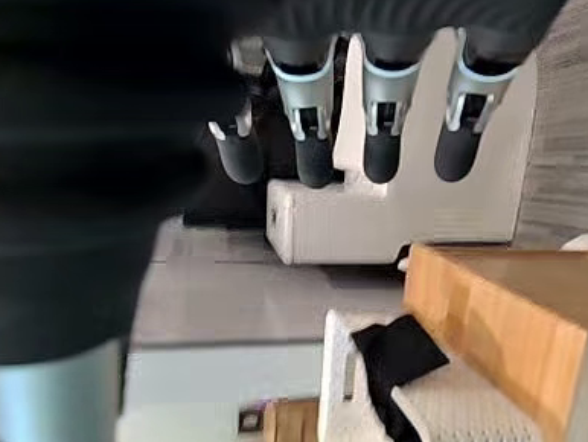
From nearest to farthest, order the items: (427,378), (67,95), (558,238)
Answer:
(67,95) → (427,378) → (558,238)

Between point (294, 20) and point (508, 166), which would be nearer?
point (294, 20)

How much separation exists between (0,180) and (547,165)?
1207 millimetres

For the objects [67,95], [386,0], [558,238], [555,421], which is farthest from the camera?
[558,238]

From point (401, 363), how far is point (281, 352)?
0.364 m

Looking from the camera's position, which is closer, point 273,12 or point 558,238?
point 273,12

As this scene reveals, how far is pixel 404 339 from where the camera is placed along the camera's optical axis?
0.563 metres

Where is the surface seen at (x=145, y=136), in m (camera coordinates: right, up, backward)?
(-0.019, 0.010, -0.062)

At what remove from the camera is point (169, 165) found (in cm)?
6.7

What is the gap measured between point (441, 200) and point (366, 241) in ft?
0.680

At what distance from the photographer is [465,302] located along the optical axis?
0.589 meters

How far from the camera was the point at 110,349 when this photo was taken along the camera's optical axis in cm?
7.4

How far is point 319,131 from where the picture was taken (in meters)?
0.165

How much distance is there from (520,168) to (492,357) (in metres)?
0.779

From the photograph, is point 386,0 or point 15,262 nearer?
point 15,262

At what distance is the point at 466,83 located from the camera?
138mm

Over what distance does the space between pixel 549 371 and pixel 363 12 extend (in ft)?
1.519

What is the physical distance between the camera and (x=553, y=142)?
107.7cm

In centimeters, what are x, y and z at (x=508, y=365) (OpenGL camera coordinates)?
(23.0, -15.4, -49.8)

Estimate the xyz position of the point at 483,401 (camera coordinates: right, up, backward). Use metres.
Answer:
(0.201, -0.191, -0.491)

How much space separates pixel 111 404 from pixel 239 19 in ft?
0.206

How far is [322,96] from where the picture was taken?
0.494 feet

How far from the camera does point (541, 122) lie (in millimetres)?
1117
